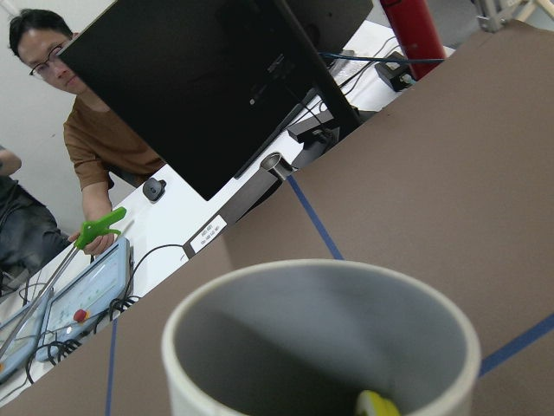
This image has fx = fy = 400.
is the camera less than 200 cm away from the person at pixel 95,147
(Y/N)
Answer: Y.
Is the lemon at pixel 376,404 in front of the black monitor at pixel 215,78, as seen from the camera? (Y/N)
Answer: Y.
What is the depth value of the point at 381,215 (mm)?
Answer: 498 mm.
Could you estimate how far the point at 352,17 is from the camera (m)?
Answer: 0.779 m.
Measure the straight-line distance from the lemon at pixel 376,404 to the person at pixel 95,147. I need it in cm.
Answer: 151.4 cm.
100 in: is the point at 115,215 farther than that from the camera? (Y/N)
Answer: N.
